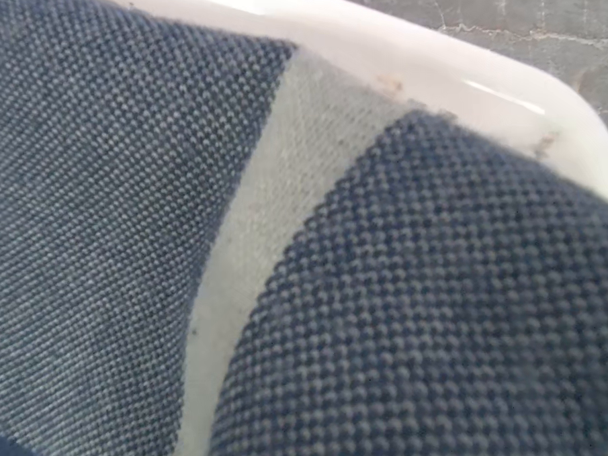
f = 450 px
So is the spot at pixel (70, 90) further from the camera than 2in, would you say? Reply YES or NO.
YES
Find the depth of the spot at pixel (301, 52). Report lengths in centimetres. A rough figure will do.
about 9cm
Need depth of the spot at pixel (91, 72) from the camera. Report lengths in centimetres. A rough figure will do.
about 9cm
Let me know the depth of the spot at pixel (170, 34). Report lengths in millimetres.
about 88mm
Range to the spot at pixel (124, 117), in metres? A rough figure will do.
about 0.09m
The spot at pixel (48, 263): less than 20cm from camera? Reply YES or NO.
YES
